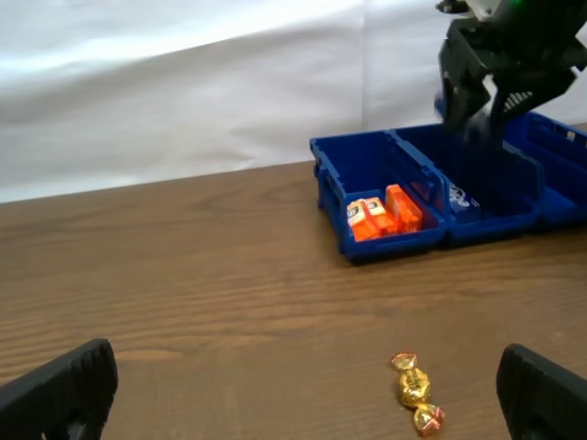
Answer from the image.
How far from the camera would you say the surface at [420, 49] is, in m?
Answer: It's roughly 0.557 metres from the lens.
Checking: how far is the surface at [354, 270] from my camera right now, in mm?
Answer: Estimated at 392 millimetres.
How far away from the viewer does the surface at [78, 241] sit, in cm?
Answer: About 47.8 centimetres from the camera.
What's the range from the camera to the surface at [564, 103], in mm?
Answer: It's roughly 637 millimetres from the lens.
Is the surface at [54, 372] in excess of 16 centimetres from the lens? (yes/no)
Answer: no
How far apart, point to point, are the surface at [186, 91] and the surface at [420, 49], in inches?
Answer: I'd say 13.1 inches.
